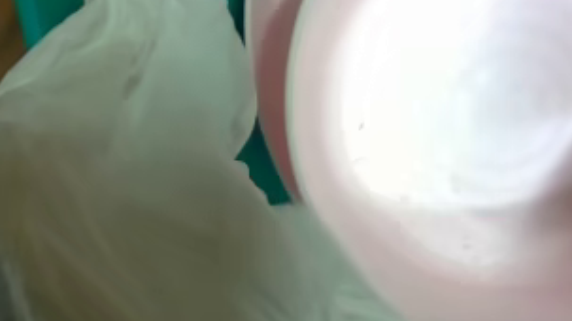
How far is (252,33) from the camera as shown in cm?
16.5

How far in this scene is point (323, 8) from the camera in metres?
0.169

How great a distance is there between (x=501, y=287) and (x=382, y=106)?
5.8 centimetres

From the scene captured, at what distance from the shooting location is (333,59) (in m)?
0.171

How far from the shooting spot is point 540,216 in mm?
181

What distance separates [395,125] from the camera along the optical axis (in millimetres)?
176

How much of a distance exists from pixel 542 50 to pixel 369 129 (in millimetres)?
49

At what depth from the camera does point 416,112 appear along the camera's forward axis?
0.578ft

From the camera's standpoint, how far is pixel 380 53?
0.174m

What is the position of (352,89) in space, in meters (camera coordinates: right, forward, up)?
(0.017, 0.173, 0.019)

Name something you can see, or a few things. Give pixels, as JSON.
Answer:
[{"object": "crumpled white paper napkin", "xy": [119, 218]}]

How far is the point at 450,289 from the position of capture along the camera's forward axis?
0.173 meters

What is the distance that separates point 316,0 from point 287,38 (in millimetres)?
12

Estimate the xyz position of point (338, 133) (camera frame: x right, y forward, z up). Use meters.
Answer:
(0.013, 0.172, 0.007)
